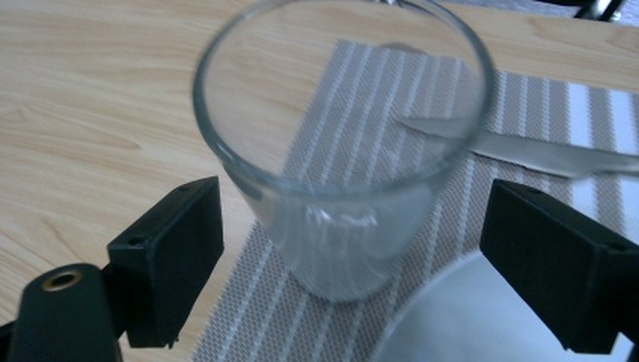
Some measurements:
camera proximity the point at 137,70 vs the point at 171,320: the point at 171,320
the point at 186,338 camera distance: 14.6 cm
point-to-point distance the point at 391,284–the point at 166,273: 11.0 cm
